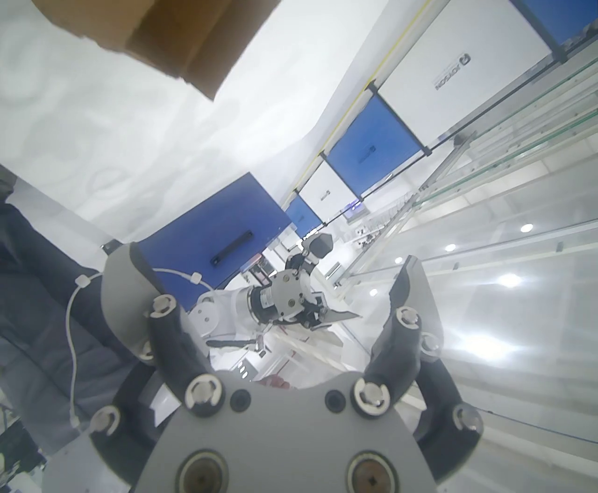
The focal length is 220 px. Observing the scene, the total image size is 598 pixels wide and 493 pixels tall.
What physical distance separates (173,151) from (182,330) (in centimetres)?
33.0

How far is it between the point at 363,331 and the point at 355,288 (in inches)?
52.47

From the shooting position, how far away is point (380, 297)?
623.6 centimetres

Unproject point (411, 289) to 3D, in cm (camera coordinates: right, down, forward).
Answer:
(5.3, 1.9, 9.8)

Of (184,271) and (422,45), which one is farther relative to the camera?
(422,45)

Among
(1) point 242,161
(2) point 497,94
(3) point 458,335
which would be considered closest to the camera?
(1) point 242,161

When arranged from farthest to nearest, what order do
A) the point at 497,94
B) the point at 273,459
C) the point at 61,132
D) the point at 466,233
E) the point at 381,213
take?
the point at 381,213
the point at 466,233
the point at 497,94
the point at 61,132
the point at 273,459

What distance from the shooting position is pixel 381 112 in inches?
115.12

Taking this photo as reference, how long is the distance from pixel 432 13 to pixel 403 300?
3.330 metres

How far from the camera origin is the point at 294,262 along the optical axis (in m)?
0.351

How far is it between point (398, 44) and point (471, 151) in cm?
415.4

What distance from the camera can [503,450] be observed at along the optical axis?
339.5 centimetres

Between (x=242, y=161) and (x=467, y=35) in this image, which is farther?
(x=467, y=35)

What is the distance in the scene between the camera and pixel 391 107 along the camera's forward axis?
2.800 metres

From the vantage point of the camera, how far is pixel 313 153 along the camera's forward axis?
392.5 cm

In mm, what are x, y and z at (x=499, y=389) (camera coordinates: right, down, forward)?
(3766, 2579, 3711)

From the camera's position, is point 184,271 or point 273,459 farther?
point 184,271

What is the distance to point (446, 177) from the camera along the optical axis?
5.497 m

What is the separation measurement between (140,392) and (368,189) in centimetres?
414.0

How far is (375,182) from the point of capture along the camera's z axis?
363.9 centimetres

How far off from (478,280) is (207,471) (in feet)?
19.111

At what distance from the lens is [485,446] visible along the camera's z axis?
11.872 feet

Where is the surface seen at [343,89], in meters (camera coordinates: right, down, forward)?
(0.597, -1.769, 2.464)
